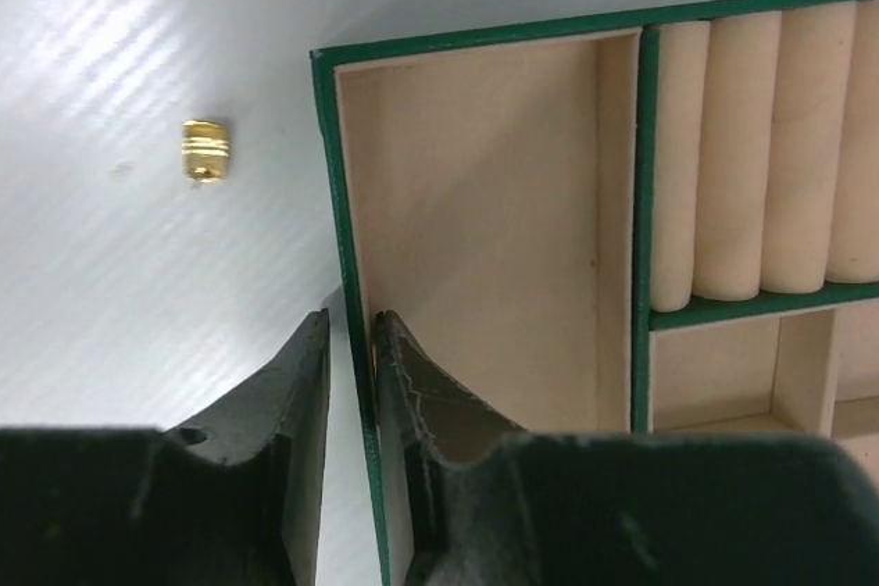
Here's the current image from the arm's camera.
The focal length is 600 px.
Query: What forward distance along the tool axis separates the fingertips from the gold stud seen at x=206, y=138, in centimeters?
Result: 2.5 cm
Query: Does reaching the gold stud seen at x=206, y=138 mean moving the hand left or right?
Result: left
